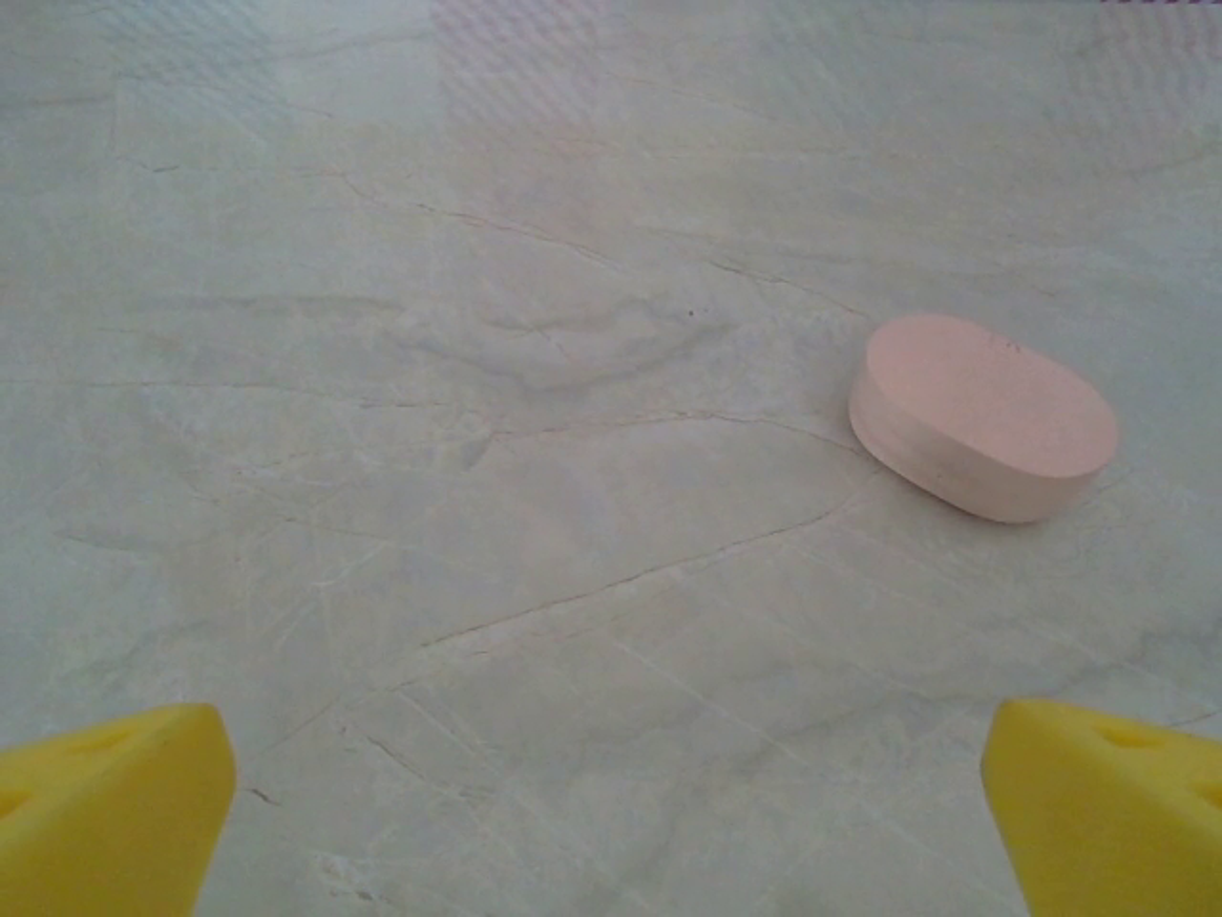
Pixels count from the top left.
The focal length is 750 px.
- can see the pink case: Yes
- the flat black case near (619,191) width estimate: No flat black case visible
